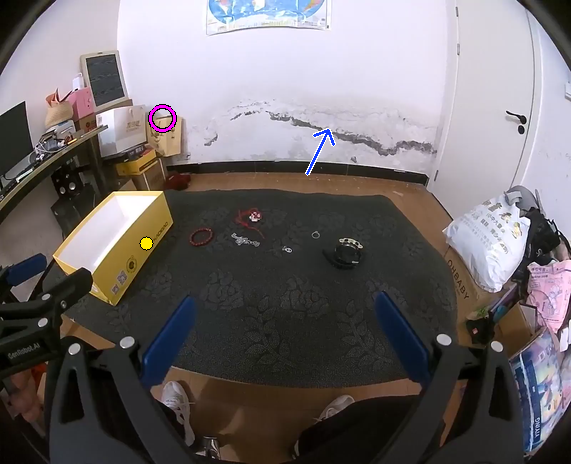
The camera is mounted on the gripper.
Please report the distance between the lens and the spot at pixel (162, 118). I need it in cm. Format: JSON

{"answer_cm": 138.6}

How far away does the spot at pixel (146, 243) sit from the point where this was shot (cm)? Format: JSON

{"answer_cm": 46.2}

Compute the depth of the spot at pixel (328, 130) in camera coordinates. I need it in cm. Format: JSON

{"answer_cm": 160.5}

